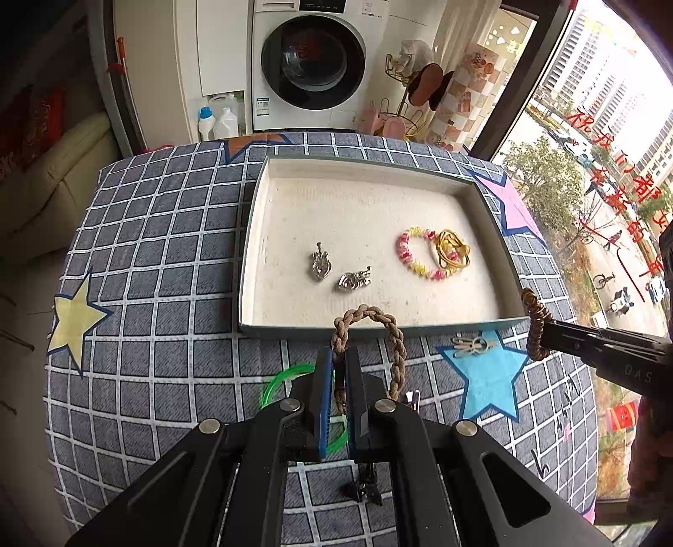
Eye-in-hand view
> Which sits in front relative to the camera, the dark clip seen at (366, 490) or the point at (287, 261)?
dark clip seen at (366, 490)
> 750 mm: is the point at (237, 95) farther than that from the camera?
yes
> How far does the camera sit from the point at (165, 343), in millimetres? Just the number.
194
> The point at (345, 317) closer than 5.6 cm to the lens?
no
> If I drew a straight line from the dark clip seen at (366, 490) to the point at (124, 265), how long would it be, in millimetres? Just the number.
326
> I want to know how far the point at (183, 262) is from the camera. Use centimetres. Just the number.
23.2
